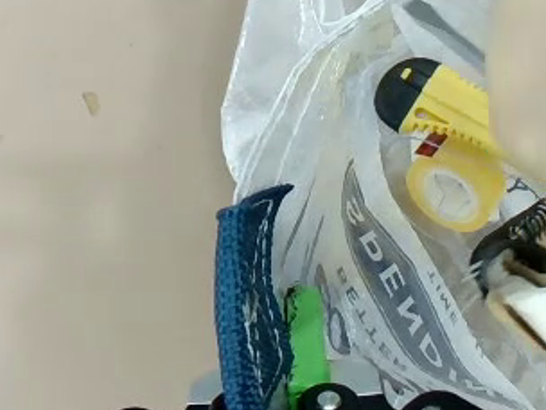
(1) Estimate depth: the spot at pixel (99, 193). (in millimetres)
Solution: Depth: 332mm.
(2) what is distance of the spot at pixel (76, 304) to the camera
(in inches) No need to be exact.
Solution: 13in, roughly.
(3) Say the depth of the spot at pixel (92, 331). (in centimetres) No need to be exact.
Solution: About 33cm.
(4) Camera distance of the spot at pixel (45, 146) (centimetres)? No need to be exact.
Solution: I'd say 33cm.
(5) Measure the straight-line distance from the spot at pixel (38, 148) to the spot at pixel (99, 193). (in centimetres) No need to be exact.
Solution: The distance is about 4cm.
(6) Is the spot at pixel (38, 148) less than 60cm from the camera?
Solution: Yes.
